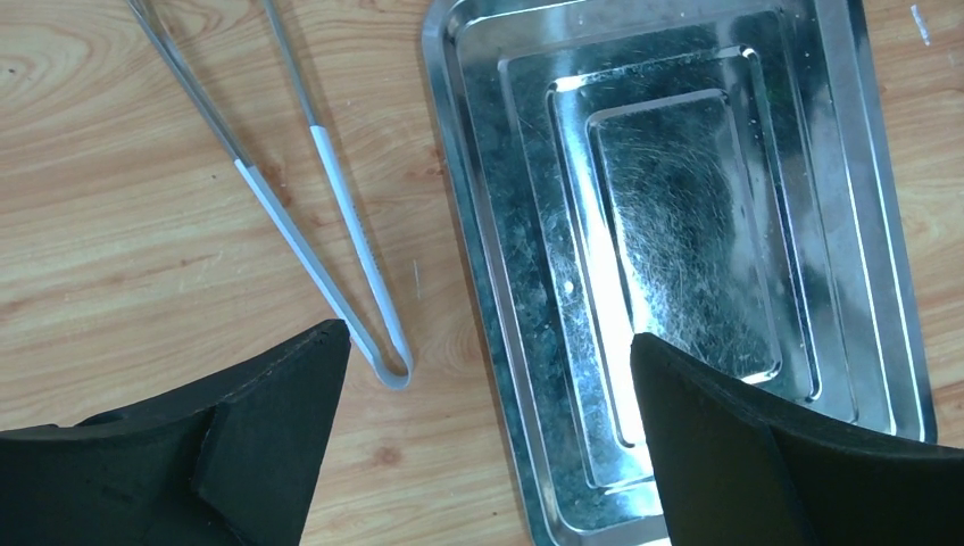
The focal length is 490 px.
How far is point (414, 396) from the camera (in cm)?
28.4
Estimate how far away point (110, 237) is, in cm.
26.8
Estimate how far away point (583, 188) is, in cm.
28.6
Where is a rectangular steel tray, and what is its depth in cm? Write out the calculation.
Position in the image: (664, 141)
Opposite edges: (475, 283), (896, 208)
Size in the image = √((896 − 475)² + (283 − 208)²) = 428 px
Actual size ≈ 25.9 cm
Depth = focal length × actual size / size in the image = 490 × 25.9 / 428 = 29.7 cm
